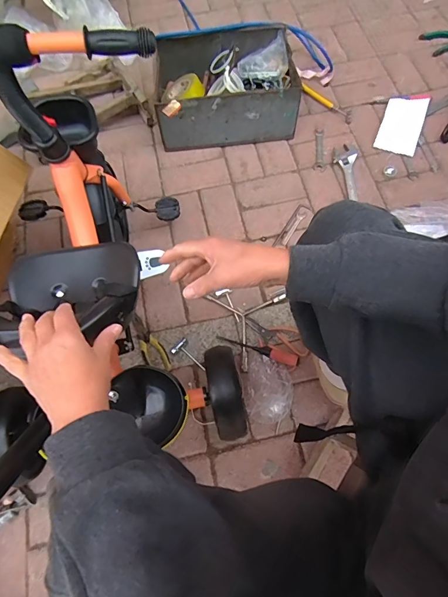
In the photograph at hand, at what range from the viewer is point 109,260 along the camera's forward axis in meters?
0.648

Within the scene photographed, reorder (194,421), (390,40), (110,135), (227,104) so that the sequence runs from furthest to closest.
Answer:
(390,40), (110,135), (227,104), (194,421)

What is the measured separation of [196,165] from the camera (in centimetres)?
108.1

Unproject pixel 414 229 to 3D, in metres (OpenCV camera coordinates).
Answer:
(0.481, -0.174, 0.932)

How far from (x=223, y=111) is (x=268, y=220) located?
31.4 cm

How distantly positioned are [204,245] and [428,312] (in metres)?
0.244

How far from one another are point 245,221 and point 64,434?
80.4cm

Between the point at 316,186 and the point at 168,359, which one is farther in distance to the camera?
the point at 316,186

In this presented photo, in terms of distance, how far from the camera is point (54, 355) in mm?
354

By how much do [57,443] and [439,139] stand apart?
1.253m

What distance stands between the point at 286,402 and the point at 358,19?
4.265 feet

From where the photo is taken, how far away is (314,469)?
30.70 inches

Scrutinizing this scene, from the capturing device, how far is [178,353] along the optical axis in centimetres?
88.2

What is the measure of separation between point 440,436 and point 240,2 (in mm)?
1534

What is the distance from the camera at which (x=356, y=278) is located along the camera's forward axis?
0.379m

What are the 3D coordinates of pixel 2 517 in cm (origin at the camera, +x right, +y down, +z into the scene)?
(-43.6, 43.1, 72.6)

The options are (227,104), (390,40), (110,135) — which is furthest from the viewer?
(390,40)

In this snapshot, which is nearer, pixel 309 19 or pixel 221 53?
pixel 221 53

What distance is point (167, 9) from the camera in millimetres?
1264

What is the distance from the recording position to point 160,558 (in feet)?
0.885

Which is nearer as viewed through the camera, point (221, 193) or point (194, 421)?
point (194, 421)

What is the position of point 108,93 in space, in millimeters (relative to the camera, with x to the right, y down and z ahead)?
(-362, -641, 1155)

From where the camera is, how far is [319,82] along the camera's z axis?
115.1 centimetres
